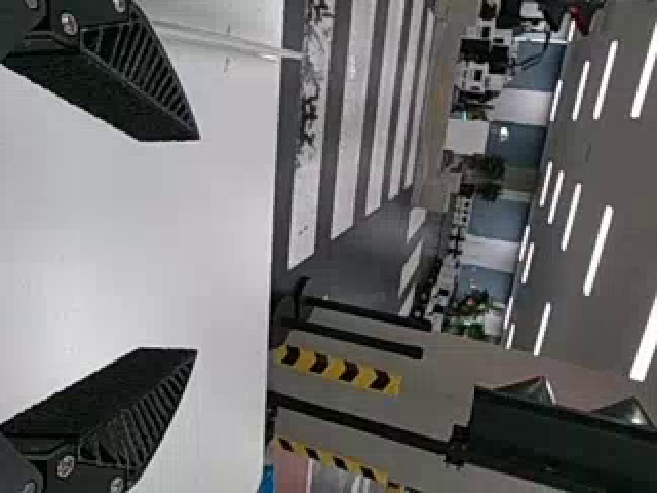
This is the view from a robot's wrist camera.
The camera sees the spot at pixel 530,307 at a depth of 10177 millimeters.
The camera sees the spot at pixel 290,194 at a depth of 2595 millimeters.
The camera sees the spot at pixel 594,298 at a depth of 5582 millimeters.
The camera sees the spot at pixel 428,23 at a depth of 5375 millimeters.
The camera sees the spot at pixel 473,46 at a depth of 8244 millimeters.
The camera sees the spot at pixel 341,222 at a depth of 3599 millimeters.
